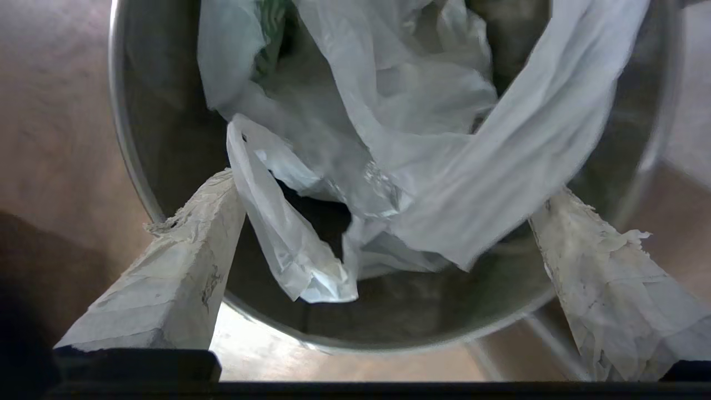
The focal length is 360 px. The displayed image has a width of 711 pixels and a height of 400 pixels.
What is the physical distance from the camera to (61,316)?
1.531ft

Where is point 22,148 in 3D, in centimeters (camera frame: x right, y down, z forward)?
(-38.2, -5.8, 41.0)

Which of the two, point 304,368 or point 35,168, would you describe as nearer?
point 35,168

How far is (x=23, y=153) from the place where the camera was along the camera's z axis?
16.20 inches

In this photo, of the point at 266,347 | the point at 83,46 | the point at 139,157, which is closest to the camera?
the point at 139,157

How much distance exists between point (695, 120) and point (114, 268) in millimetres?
754

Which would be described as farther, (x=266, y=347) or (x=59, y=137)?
(x=266, y=347)

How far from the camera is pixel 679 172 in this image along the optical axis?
0.460m

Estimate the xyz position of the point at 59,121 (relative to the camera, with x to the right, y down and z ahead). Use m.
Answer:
(-0.335, -0.087, 0.404)

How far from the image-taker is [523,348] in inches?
13.91

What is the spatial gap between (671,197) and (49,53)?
768 millimetres

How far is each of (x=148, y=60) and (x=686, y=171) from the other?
603mm

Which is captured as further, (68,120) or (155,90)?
(68,120)

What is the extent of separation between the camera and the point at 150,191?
12.4cm

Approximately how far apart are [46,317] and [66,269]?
0.260ft

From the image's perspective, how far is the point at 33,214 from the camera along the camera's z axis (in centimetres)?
43.1

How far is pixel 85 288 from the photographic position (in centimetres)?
45.8

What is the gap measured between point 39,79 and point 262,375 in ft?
1.491

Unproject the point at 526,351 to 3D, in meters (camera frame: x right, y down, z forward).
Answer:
(0.167, 0.150, 0.348)

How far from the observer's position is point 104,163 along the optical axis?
0.418 metres

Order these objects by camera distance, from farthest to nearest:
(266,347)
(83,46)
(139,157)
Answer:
(266,347) → (83,46) → (139,157)

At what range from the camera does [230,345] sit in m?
0.500

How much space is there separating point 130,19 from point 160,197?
0.061m
